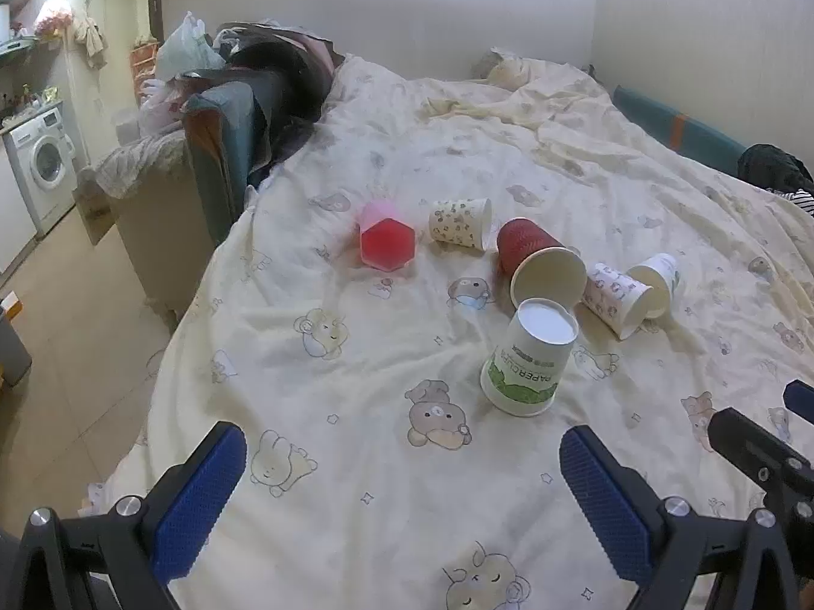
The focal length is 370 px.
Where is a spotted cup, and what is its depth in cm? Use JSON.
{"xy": [460, 223], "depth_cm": 44.0}
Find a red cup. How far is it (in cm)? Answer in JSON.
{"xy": [539, 269], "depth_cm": 35.6}
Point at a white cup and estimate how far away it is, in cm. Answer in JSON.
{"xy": [656, 284], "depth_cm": 35.8}
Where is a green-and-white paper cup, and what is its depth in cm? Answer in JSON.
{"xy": [530, 359], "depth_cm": 26.6}
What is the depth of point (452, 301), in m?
0.39
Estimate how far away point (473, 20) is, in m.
1.26
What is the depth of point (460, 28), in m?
1.29
